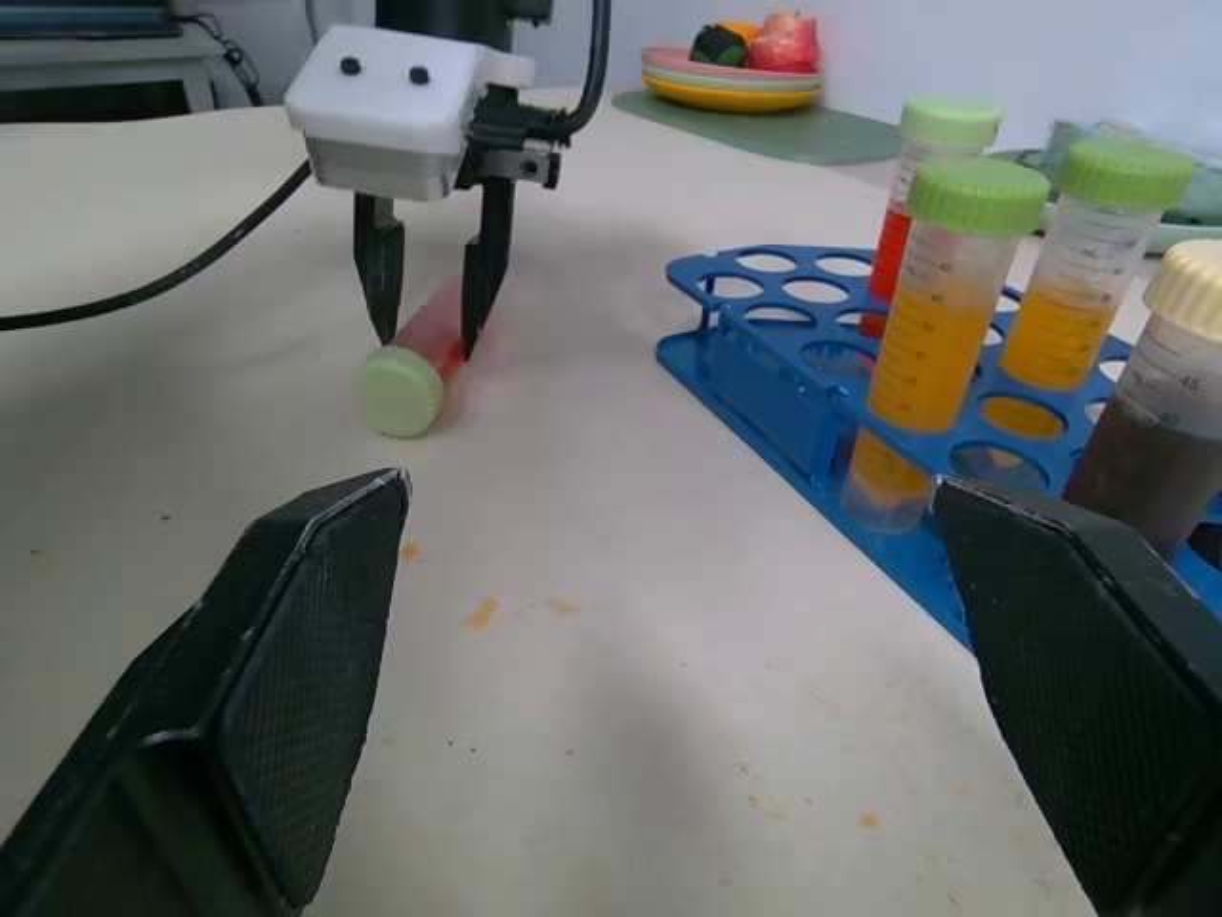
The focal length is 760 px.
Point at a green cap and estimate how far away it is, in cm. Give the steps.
Location: (969, 195)
Endpoints: (913, 183), (1042, 209)
Size in the image = sqrt((1042 - 913)^2 + (209 - 183)^2) = 132 px
True size: about 3.2 cm
Distance from the camera = focal length * true size / size in the image = 760 * 3.2 / 132 = 18.4 cm
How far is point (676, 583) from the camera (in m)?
0.237
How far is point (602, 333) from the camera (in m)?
0.370
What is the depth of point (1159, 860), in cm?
6.1
